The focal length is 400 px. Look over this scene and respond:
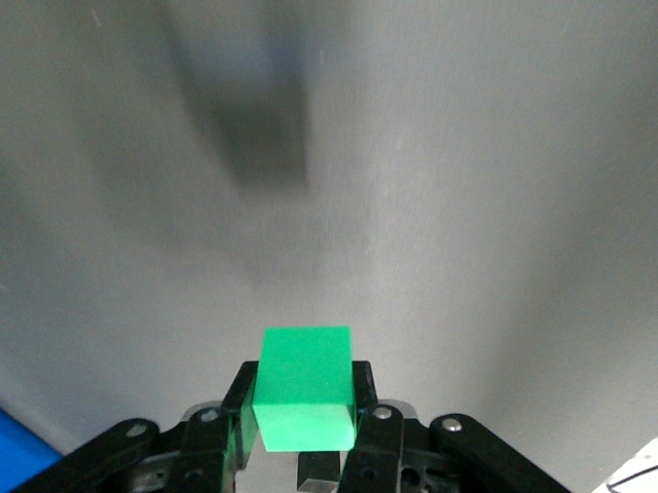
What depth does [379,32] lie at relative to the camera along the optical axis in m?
0.159

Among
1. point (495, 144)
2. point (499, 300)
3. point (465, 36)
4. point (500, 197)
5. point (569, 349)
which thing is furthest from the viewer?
point (569, 349)

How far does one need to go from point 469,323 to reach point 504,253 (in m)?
0.066

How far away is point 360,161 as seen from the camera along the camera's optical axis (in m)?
0.197

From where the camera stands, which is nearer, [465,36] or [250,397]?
[250,397]

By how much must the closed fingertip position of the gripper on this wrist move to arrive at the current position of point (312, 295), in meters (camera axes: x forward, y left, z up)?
(0.095, 0.003, 0.033)

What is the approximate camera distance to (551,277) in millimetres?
253

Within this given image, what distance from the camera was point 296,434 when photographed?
145 millimetres

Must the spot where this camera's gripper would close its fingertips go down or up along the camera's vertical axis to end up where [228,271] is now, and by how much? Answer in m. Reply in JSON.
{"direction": "up", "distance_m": 0.050}

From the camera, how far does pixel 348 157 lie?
0.641 ft

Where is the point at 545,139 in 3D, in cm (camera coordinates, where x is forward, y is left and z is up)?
(19.1, -10.3, 5.4)

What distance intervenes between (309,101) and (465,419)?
5.52 inches

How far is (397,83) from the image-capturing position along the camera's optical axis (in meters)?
0.173

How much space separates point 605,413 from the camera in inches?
14.75

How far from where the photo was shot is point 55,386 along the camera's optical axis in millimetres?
323

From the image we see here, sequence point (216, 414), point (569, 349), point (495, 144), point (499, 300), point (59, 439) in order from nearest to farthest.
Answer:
point (216, 414) → point (495, 144) → point (499, 300) → point (569, 349) → point (59, 439)

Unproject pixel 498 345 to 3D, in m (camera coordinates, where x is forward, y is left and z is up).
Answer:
(0.299, -0.125, -0.071)

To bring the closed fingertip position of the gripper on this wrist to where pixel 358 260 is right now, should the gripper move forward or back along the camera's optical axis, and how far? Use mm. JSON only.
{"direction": "forward", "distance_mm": 75}

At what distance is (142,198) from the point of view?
0.209 metres

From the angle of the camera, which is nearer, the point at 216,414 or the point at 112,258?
the point at 216,414

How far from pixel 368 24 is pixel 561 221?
152 mm

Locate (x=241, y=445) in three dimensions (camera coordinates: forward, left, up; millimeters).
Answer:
(128, 29, -63)

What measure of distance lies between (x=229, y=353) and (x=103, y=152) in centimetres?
16.9

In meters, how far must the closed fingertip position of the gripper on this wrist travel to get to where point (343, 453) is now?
0.284

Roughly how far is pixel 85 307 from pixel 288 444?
18.9 centimetres

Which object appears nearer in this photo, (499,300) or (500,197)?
(500,197)

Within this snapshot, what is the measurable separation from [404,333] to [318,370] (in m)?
0.155
